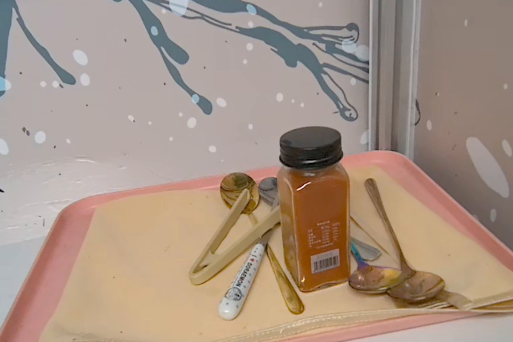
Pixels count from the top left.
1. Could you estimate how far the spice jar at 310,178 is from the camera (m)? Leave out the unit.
0.305
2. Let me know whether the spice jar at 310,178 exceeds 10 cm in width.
no
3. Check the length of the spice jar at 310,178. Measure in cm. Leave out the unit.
11.2
